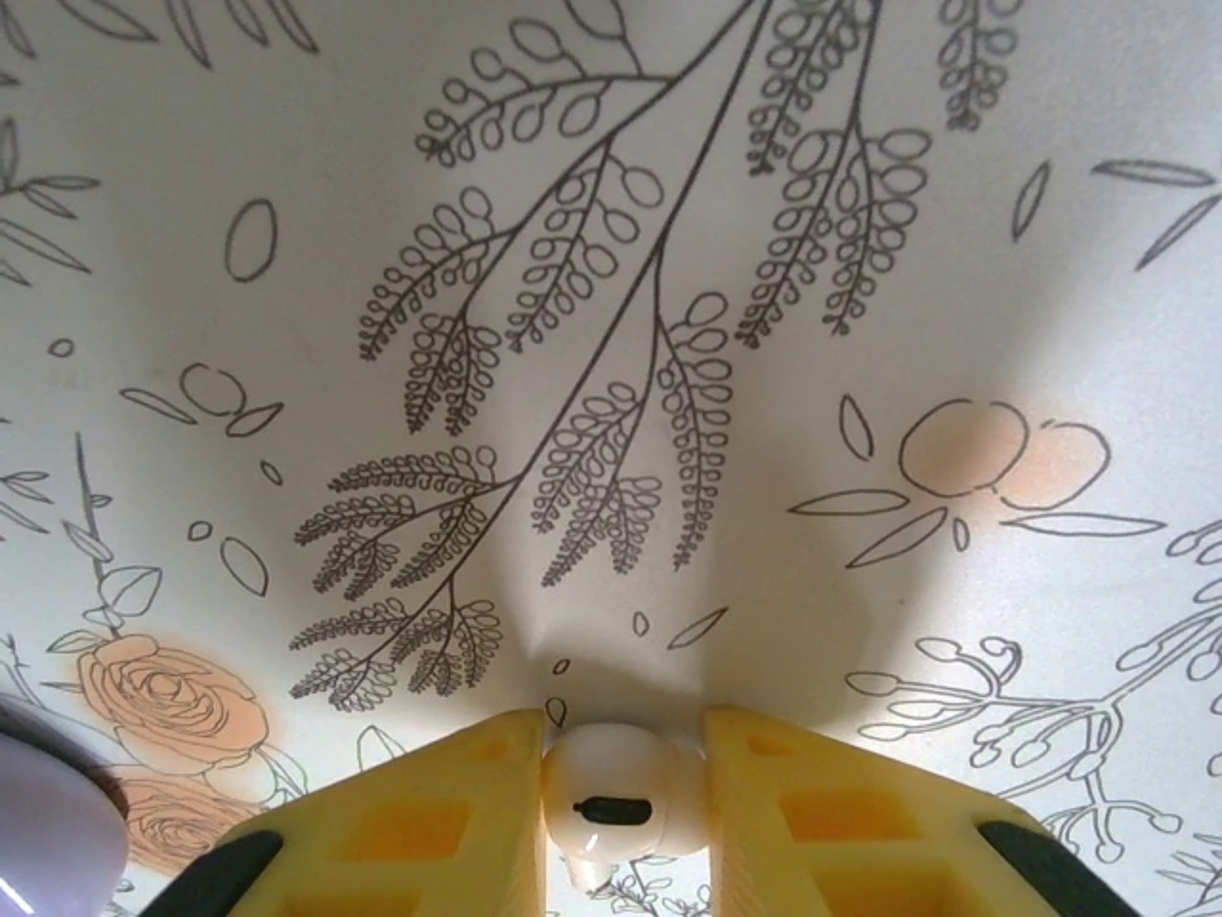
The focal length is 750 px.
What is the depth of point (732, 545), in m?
0.07
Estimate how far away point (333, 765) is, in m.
0.11
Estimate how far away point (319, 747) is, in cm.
10.4
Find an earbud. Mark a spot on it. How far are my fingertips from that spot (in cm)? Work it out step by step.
Where the fingertips would meet: pixel (626, 742), depth ≈ 9.3 cm
Earbud: pixel (621, 788), depth ≈ 8.4 cm
Forward = object depth - fingertip depth = 8.4 - 9.3 = -0.9 cm
Right of the fingertips ≈ -0.1 cm
Down from the fingertips ≈ 0.2 cm
Total distance = √(forward² + right² + down²) = √((-0.9)² + (-0.1)² + 0.2²) = 0.9 cm
